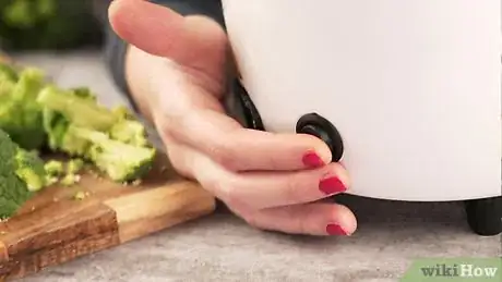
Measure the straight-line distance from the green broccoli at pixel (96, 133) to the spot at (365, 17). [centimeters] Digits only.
19
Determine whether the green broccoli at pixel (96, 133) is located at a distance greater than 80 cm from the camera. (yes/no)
No.
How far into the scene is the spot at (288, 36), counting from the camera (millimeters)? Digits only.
523
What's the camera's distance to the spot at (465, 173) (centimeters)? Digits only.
52
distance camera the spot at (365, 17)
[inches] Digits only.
20
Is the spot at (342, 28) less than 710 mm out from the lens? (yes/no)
Yes.
